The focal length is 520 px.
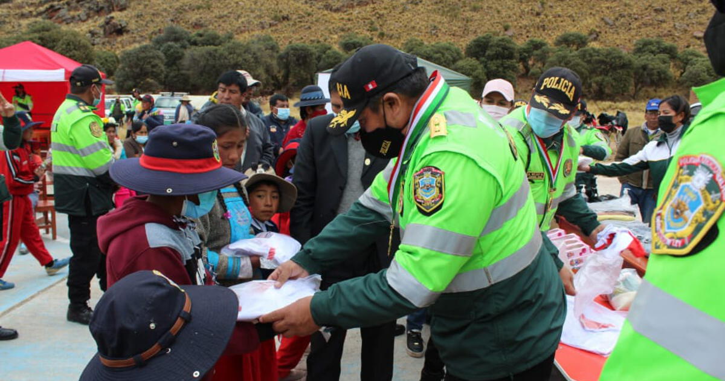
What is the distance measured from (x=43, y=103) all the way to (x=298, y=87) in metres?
27.3

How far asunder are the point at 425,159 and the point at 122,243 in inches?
42.1

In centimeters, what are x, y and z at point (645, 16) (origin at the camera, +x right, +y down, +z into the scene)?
(2818, -1729, 5219)

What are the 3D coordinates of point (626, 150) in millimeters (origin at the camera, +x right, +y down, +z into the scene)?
(3935, -589, 7805)

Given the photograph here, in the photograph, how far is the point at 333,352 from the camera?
3.04m

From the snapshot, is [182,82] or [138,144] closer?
[138,144]

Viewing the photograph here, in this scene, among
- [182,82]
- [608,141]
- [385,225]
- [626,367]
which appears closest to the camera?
[626,367]

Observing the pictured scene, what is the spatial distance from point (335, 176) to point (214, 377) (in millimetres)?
1341

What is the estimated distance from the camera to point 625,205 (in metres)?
5.70

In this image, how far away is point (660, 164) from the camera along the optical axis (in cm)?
583

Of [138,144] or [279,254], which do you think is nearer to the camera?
[279,254]

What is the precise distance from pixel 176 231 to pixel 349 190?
1390 millimetres

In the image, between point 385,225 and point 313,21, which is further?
point 313,21

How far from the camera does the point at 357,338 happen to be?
14.4 feet

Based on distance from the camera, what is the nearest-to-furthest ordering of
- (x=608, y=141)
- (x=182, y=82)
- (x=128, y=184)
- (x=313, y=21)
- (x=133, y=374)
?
(x=133, y=374), (x=128, y=184), (x=608, y=141), (x=182, y=82), (x=313, y=21)

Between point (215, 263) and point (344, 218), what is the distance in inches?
25.3

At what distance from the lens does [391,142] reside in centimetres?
196

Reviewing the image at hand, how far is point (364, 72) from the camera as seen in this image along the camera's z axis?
179cm

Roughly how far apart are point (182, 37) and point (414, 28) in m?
23.4

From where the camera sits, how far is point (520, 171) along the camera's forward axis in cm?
179

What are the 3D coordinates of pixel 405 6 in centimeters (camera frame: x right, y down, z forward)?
(488, -2101, 6006)

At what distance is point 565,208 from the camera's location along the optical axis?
360 cm

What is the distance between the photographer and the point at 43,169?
562 cm
